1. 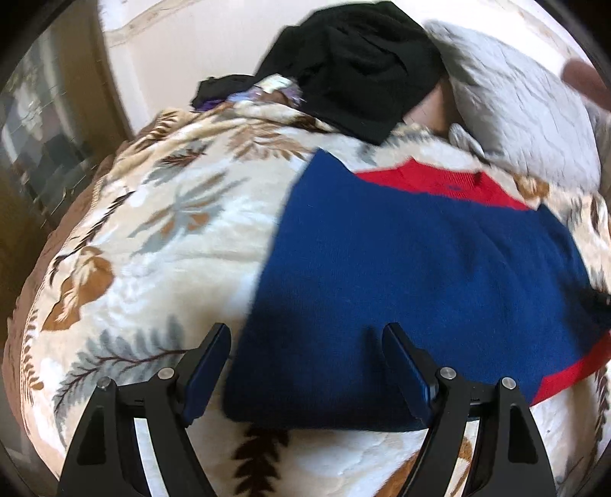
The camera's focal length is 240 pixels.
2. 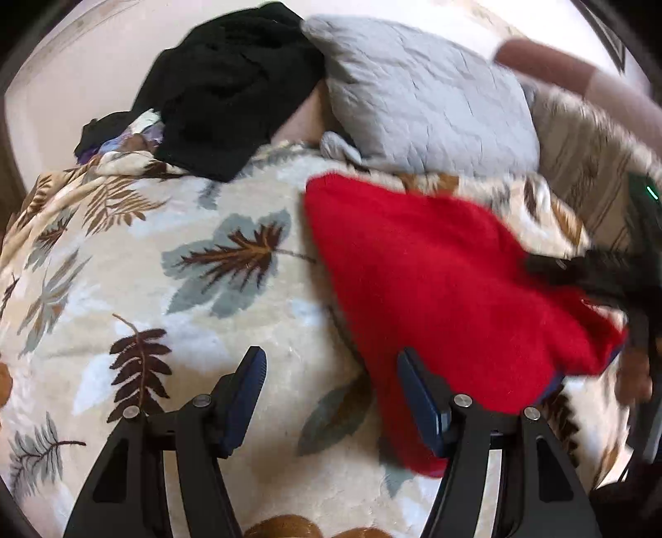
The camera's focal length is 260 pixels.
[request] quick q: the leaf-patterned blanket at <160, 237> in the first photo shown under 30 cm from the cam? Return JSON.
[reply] {"estimate": true}
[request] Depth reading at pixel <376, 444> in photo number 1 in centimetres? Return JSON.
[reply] {"estimate_cm": 10.7}
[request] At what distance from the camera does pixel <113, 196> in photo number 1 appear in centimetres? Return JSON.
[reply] {"estimate_cm": 31.5}
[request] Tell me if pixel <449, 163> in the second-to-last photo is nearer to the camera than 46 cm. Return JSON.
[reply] {"estimate": true}
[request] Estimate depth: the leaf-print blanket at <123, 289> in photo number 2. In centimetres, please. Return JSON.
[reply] {"estimate_cm": 19.0}
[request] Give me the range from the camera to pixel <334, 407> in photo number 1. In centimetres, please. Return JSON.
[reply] {"estimate_cm": 10.4}
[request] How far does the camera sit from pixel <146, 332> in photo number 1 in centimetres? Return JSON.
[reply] {"estimate_cm": 15.4}
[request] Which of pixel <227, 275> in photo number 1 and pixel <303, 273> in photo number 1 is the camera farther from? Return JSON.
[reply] {"estimate": "pixel <227, 275> in photo number 1"}
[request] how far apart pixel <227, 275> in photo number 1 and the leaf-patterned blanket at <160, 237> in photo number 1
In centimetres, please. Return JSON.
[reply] {"estimate_cm": 11.7}
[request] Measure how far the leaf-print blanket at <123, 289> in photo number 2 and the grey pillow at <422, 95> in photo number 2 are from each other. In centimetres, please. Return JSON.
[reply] {"estimate_cm": 50.2}
